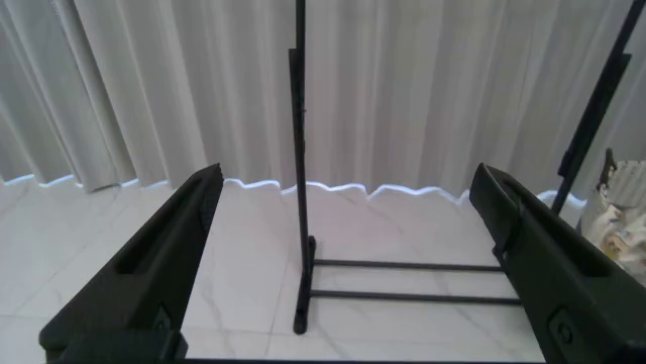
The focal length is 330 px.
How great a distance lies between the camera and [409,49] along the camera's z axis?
128.6 centimetres

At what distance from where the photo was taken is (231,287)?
1094mm

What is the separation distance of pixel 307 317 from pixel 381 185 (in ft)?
2.662

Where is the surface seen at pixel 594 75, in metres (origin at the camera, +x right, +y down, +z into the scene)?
(1.062, -0.424, 1.260)

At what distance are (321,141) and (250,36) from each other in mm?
529

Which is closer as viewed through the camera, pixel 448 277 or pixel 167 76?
pixel 448 277

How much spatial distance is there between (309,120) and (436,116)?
1.826 feet

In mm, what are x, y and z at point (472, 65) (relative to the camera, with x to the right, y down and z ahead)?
(598, -469, 1282)

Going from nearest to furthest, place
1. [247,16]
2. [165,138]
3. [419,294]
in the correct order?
1. [419,294]
2. [247,16]
3. [165,138]

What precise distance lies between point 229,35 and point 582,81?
140.4 centimetres

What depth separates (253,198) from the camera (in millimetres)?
1553

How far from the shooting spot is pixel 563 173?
0.866 meters

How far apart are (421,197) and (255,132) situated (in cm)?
84.1

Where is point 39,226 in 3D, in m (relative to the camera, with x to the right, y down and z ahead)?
(-1.187, 0.180, 1.362)

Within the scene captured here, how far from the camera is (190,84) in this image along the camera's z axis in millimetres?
1377

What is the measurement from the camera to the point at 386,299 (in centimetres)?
105.3

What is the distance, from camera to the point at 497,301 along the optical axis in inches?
40.63

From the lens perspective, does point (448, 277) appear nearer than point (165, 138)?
Yes

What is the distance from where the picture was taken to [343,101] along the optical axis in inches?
55.66

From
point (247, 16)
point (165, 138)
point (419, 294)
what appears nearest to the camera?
point (419, 294)

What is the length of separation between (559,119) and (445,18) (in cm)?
65.3

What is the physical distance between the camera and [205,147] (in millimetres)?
1539

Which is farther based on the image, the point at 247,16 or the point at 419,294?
the point at 247,16
